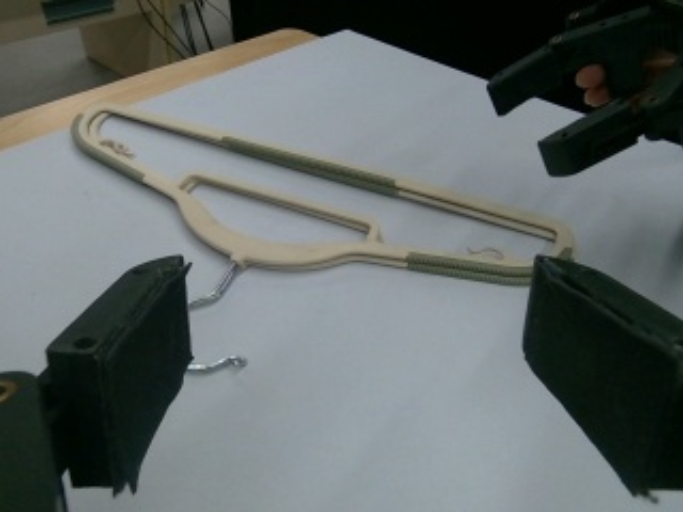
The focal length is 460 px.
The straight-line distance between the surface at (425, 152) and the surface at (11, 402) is 39.7 centimetres.
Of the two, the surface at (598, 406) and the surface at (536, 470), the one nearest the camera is the surface at (598, 406).
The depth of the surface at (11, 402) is 5.9 centimetres.
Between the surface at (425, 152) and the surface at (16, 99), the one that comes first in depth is the surface at (425, 152).
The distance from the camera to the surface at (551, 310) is 9.2 centimetres.
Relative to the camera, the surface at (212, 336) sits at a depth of 25.3 centimetres.
